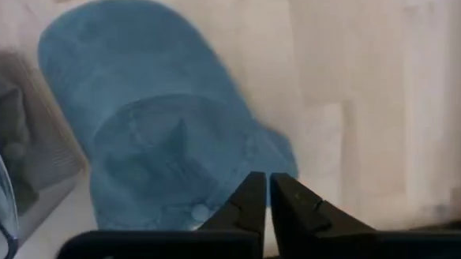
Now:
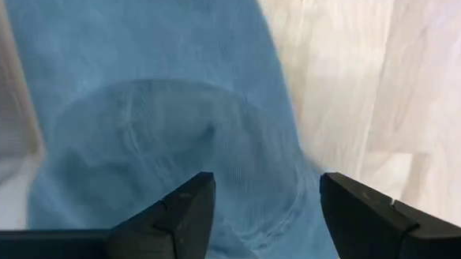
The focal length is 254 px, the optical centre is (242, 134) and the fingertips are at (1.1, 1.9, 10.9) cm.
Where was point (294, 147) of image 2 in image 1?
[244, 119]
